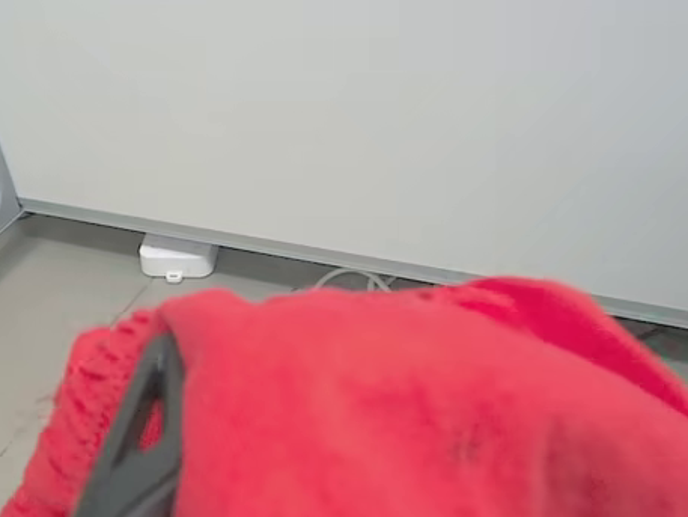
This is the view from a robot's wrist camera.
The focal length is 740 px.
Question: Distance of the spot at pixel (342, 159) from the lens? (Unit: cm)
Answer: About 73.4 centimeters from the camera.

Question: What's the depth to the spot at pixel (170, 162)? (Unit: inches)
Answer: 31.4 inches.

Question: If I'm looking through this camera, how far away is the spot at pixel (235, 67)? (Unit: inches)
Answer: I'd say 27.8 inches.

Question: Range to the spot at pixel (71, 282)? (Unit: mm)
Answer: The spot at pixel (71, 282) sits about 877 millimeters away.

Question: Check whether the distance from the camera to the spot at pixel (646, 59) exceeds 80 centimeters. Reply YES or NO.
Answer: NO

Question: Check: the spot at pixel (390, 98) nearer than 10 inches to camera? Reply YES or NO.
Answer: NO

